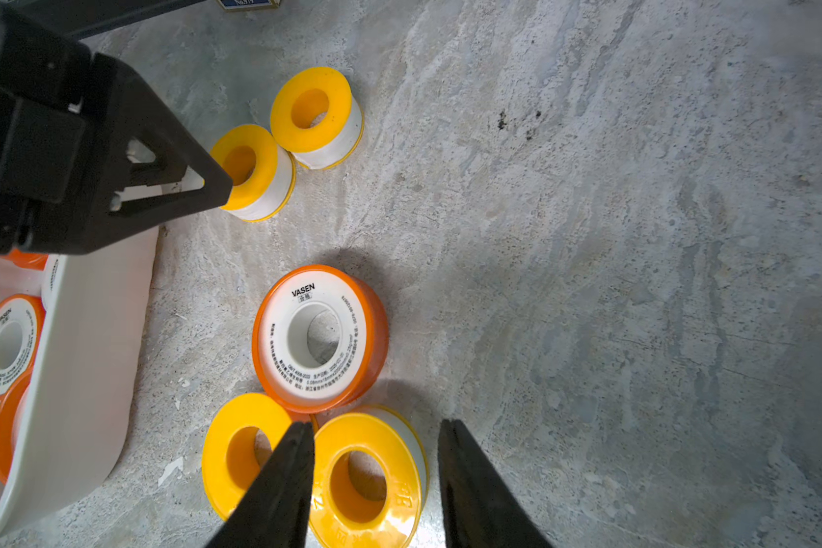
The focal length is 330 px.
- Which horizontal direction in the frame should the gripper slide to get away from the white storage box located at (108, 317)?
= right
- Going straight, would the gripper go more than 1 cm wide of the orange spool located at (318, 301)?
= yes
